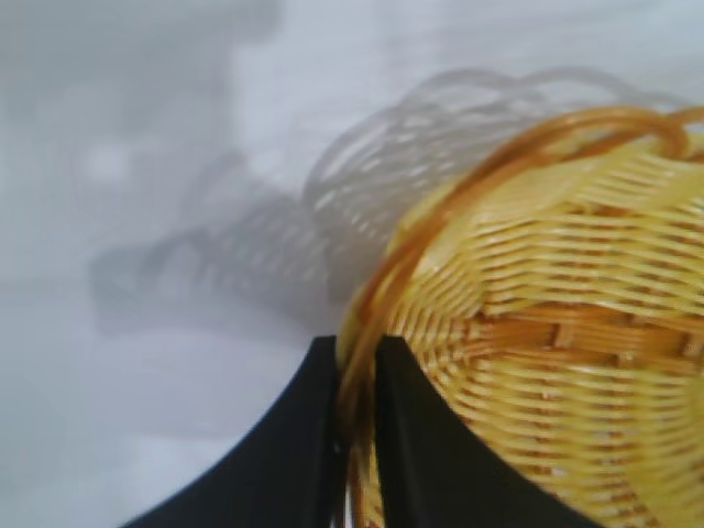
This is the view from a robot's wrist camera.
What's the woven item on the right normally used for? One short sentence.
It's normally used for holding or carrying things such as bread, fruit or small items.
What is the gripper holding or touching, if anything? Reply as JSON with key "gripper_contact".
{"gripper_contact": "rim of the wicker basket"}
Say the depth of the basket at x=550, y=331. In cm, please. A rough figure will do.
The camera is 15 centimeters from the basket at x=550, y=331.
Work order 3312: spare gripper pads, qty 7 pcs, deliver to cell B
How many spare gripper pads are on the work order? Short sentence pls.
The work order lists 7 pcs of spare gripper pads.
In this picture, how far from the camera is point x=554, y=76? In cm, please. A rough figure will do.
Estimated at 14 centimeters.
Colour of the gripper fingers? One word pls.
Black
